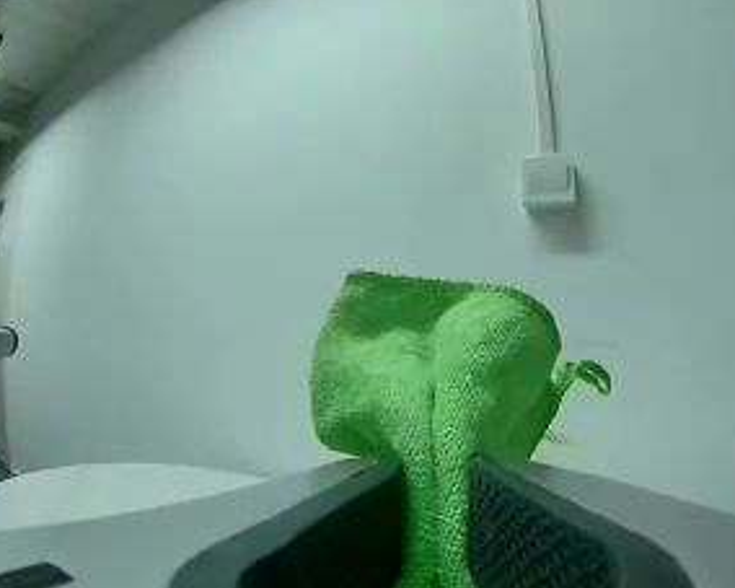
Between the cloth near (438, 511) and the spot at (97, 459), the nearer to the camera turns out to be the cloth near (438, 511).
The spot at (516, 50) is at a depth of 0.644 meters.
The spot at (324, 553) is at a depth of 0.076 meters.
The estimated depth of the spot at (524, 314) from the camera is 0.118 meters.
